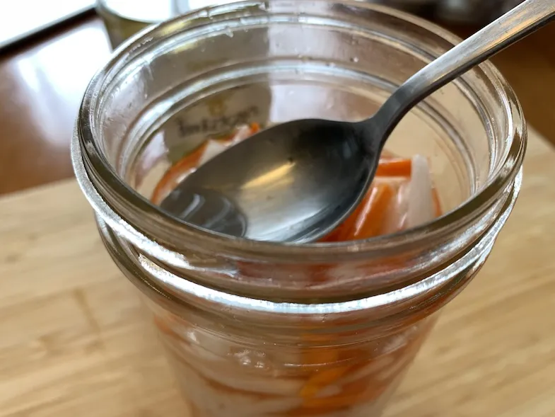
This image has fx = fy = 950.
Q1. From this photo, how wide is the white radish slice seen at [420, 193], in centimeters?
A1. 0.4 cm

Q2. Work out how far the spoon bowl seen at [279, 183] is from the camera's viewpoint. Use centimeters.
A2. 16.4 cm

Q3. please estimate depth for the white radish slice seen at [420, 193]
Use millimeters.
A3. 168 mm

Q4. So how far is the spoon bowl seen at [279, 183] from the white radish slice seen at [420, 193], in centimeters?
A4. 2.5 cm

